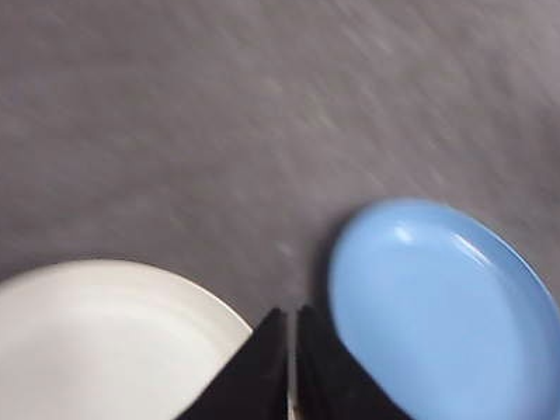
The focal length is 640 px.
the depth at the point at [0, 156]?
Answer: 0.42 m
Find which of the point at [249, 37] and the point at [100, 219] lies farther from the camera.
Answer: the point at [249, 37]
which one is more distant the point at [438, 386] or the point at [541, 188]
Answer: the point at [541, 188]
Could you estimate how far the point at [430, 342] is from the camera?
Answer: 0.46 m
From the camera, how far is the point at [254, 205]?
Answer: 0.48 m
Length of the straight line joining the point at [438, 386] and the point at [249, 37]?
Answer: 0.35 m
